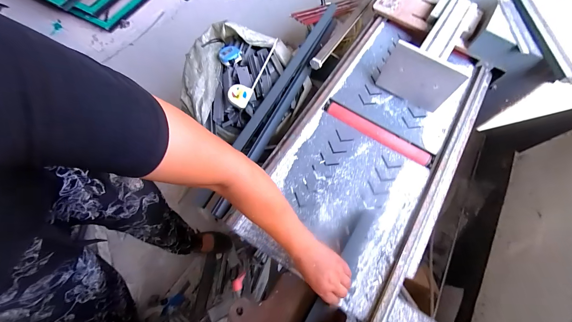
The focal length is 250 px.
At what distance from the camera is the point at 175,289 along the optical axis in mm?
1139

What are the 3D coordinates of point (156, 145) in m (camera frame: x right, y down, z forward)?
(-0.125, -0.015, 0.246)

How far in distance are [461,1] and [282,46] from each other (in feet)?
1.94

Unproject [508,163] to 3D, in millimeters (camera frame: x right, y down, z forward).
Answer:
(1017, 9, 1157)

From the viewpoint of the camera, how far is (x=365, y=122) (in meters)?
0.71

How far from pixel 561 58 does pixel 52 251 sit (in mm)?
1255

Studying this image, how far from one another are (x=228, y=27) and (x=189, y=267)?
1031mm

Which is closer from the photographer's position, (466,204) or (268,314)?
(268,314)

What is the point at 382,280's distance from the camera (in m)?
0.55

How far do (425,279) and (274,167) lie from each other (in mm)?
838

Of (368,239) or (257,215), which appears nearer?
(257,215)

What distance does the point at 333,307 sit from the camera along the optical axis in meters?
0.53

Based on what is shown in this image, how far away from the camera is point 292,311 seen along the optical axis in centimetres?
51.7

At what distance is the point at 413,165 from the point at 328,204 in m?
0.25

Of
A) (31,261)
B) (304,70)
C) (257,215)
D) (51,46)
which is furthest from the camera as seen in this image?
(304,70)

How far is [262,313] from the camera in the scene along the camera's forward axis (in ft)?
1.70

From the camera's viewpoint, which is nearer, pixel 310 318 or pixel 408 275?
pixel 310 318

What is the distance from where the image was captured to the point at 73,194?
49.6cm

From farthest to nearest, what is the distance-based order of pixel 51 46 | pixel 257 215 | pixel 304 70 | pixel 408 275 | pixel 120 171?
1. pixel 304 70
2. pixel 408 275
3. pixel 257 215
4. pixel 120 171
5. pixel 51 46

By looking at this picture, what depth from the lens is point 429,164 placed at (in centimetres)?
67.3

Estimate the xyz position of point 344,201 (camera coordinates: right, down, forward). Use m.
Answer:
(0.144, 0.099, 0.625)

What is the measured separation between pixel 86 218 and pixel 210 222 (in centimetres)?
67.7

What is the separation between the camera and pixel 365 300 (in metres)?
0.54
